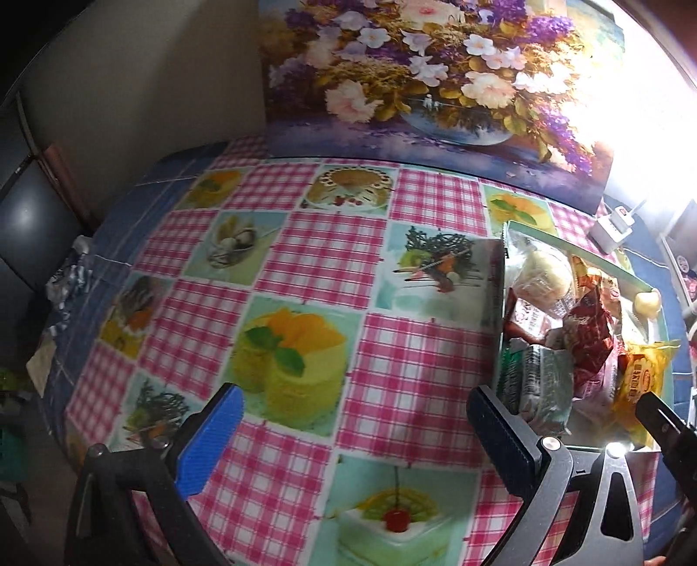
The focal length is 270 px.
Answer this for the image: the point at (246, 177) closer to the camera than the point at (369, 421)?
no
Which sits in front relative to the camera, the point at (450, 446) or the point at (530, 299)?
point at (450, 446)
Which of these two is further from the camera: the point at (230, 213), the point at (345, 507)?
point at (230, 213)
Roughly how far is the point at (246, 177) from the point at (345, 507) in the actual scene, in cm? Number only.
46.6
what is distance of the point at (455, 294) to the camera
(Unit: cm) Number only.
25.0
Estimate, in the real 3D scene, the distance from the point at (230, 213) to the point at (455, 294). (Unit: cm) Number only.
31.6
